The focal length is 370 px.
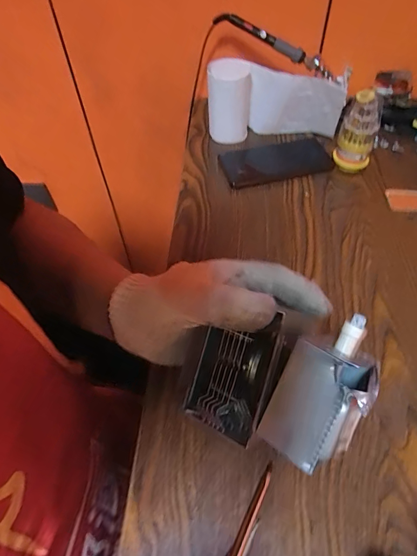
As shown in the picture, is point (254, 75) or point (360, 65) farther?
point (360, 65)

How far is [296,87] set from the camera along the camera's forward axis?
508mm

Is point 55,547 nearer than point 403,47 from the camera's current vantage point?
Yes

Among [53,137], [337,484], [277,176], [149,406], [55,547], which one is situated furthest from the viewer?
[53,137]

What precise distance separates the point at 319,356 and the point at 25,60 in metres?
0.73

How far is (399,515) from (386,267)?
23.8 centimetres

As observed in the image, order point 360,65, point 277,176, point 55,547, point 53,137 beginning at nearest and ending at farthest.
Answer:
point 55,547 → point 277,176 → point 360,65 → point 53,137

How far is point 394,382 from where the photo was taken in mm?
353

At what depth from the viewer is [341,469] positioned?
1.035 feet

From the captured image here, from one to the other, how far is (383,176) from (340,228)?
0.13 meters

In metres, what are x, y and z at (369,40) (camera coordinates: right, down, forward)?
(0.239, -0.353, 0.512)

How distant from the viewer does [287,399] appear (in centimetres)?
24.2

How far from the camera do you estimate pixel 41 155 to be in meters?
0.80

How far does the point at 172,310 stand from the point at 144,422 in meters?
0.13

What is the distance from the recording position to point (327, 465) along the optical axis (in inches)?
12.46

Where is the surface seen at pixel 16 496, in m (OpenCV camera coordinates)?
(-0.115, 0.130, 0.239)

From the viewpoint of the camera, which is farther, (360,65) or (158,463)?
(360,65)

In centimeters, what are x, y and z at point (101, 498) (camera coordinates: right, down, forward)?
(-9.1, 18.8, 34.1)

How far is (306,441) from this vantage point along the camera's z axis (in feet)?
0.76

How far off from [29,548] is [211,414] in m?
0.13

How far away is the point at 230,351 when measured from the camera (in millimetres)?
278

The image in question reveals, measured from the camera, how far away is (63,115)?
2.458ft

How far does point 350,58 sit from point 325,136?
15.3cm
